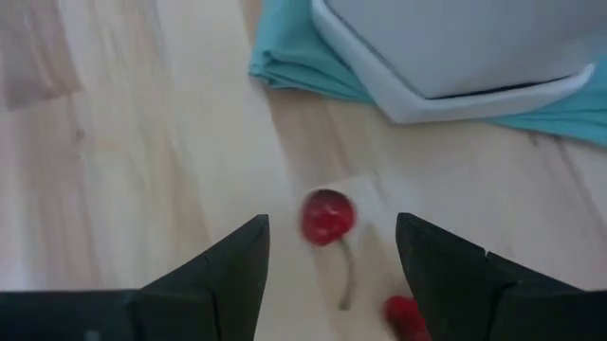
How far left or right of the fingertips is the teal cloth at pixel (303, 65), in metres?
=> Left 0.011 metres
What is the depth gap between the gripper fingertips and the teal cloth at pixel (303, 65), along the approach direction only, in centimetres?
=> 5.7 centimetres
